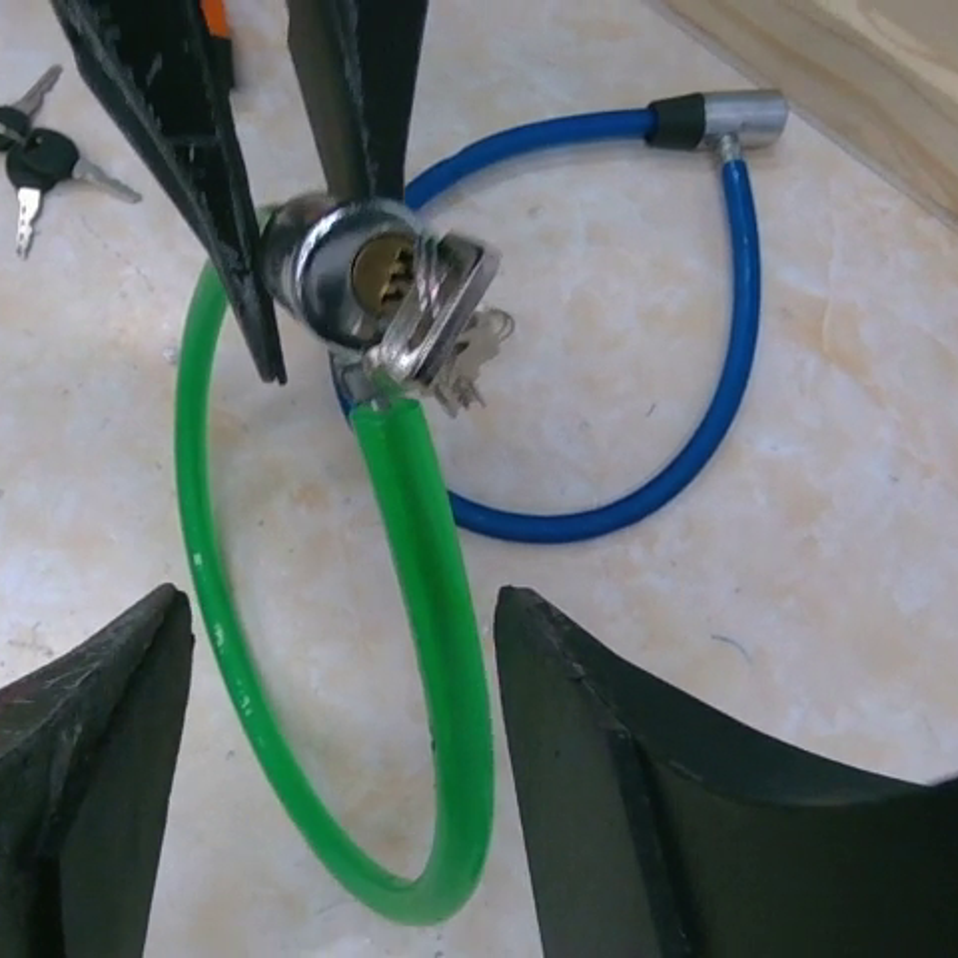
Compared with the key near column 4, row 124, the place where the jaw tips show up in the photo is lower.
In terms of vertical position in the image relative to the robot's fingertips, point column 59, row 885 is further down.
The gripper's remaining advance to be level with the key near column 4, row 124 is 285 mm.
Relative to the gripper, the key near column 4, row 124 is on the left.
